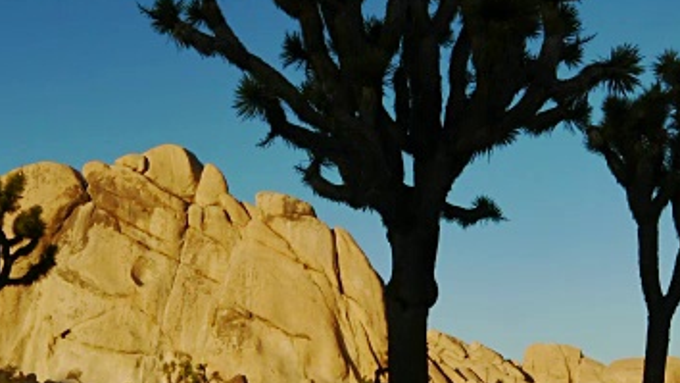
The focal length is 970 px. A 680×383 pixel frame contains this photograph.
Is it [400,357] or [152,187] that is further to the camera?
[152,187]

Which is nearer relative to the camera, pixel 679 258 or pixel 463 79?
pixel 463 79

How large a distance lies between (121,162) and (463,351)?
86.2ft

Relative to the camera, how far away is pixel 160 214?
60442mm

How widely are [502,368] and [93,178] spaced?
2992 centimetres

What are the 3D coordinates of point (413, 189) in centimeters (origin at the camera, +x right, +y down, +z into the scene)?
(74, -2, 982)

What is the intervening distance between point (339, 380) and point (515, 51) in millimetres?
46169

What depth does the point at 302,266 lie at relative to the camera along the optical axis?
58.9m

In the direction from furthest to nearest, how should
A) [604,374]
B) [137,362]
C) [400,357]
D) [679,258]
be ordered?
1. [604,374]
2. [137,362]
3. [679,258]
4. [400,357]

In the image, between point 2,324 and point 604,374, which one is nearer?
point 2,324

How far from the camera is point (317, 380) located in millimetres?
54051

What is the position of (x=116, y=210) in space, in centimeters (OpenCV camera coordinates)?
(-1409, 121, 6037)

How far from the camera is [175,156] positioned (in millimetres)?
65056

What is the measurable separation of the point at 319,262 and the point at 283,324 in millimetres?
5359

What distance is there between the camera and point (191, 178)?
64446mm

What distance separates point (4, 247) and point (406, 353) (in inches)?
482

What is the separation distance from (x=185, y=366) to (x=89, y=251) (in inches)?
772

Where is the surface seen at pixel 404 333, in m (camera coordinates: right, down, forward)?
(0.62, 1.38, 9.40)

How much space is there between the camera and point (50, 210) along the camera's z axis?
194 feet

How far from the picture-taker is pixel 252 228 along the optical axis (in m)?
60.5

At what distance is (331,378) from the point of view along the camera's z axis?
54.2 m

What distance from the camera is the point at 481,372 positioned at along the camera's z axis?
62.6 meters

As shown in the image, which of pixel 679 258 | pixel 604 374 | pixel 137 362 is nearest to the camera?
pixel 679 258
